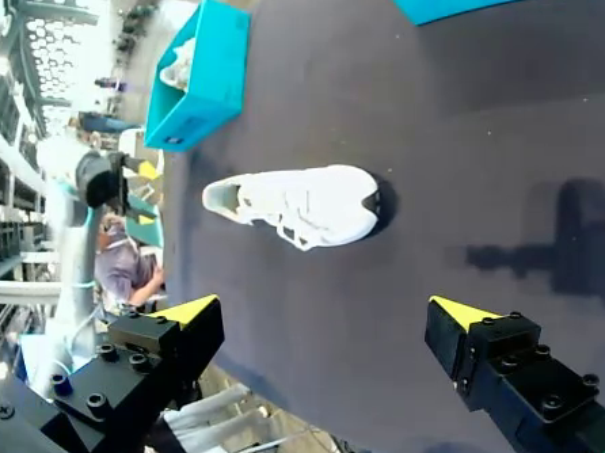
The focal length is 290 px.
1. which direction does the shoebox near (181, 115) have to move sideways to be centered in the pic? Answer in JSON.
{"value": "right"}
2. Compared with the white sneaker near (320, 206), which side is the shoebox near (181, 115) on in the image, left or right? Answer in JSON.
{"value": "left"}
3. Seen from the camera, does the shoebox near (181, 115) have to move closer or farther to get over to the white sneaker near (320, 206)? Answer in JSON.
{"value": "closer"}
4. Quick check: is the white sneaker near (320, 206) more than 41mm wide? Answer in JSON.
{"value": true}
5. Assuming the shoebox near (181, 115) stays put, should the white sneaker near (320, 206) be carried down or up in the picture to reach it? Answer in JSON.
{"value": "up"}
